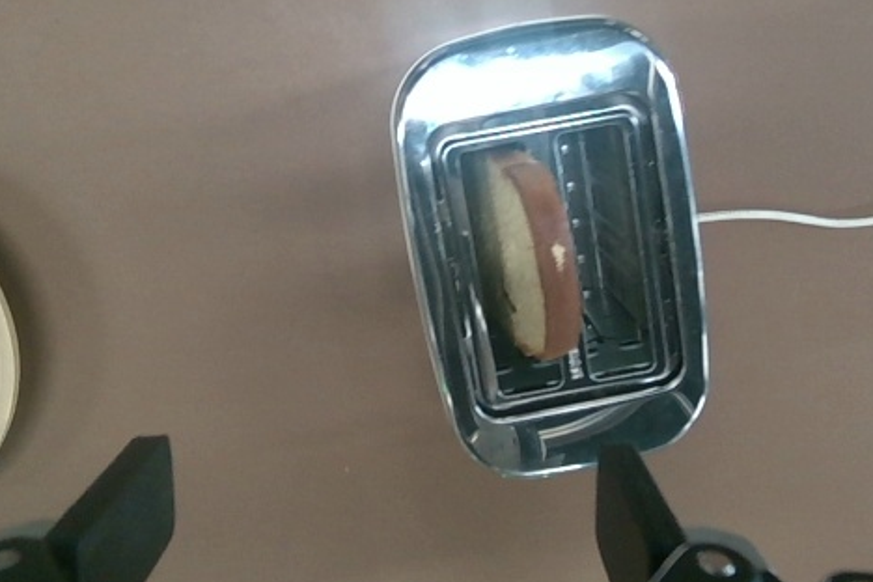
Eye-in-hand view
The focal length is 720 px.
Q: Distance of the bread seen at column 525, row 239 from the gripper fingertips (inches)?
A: The separation between the fingertips and the bread seen at column 525, row 239 measures 7.8 inches.
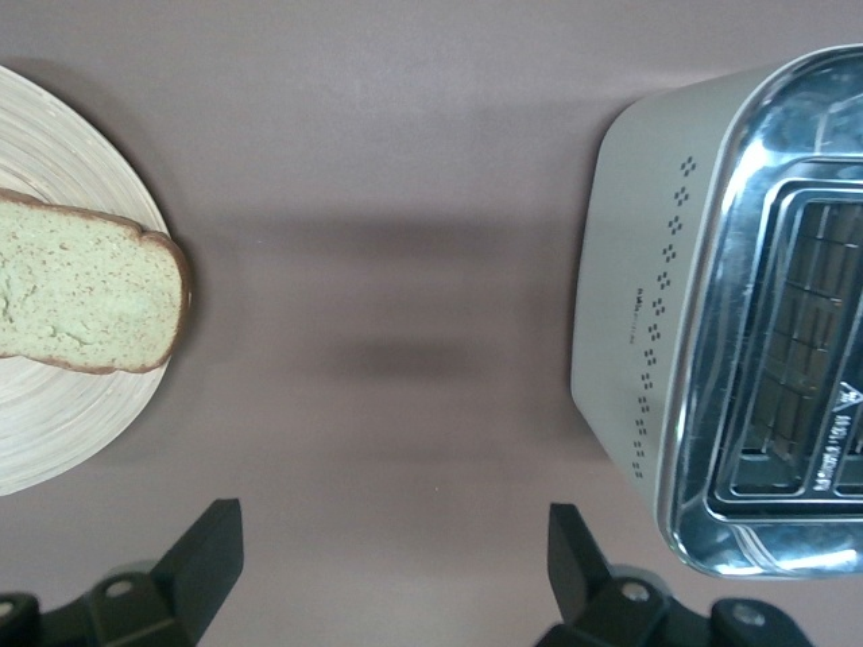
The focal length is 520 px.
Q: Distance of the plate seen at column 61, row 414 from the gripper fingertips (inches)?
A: The separation between the fingertips and the plate seen at column 61, row 414 measures 13.9 inches.
